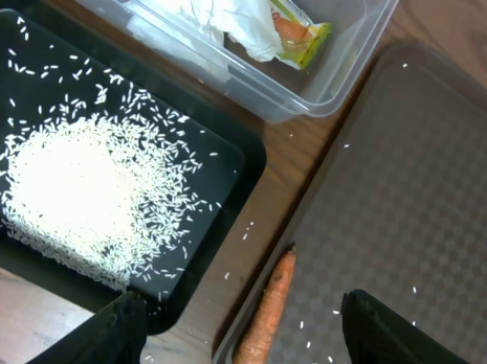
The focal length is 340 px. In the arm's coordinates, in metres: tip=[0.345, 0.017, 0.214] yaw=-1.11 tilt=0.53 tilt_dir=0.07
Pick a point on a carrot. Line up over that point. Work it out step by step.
Carrot: at (251, 355)
Where the gripper would land: (188, 232)
Offset right in the picture ≈ 0.054 m
Offset up in the picture ≈ -0.106 m
Picture right, in the arm's axes = (cos(yaw), sin(yaw)) = (cos(-1.11), sin(-1.11)) = (0.445, -0.896)
Picture up, in the arm's axes = (-sin(yaw), cos(yaw)) = (0.896, 0.445)
Move = offset right × picture right + offset up × picture up = 0.054 × (0.445, -0.896) + (-0.106) × (0.896, 0.445) = (-0.071, -0.096) m
New position = tip + move = (0.345, 0.017) + (-0.071, -0.096) = (0.274, -0.079) m
Length of the move = √((-0.071)² + (-0.096)²) = 0.119 m
Already lined up (within 0.02 m)? 0.119 ≥ 0.02, so no
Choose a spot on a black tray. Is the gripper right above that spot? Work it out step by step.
Black tray: at (430, 224)
Where the gripper would land: (188, 232)
Offset right in the picture ≈ 0.254 m
Offset up in the picture ≈ 0.006 m
Picture right, in the arm's axes = (cos(yaw), sin(yaw)) = (cos(-1.11), sin(-1.11)) = (0.445, -0.896)
Picture up, in the arm's axes = (-sin(yaw), cos(yaw)) = (0.896, 0.445)
Move = offset right × picture right + offset up × picture up = 0.254 × (0.445, -0.896) + 0.006 × (0.896, 0.445) = (0.118, -0.225) m
New position = tip + move = (0.345, 0.017) + (0.118, -0.225) = (0.463, -0.208) m
Length of the move = √(0.118² + (-0.225)²) = 0.254 m
Lined up (within 0.02 m)? 0.254 ≥ 0.02, so no
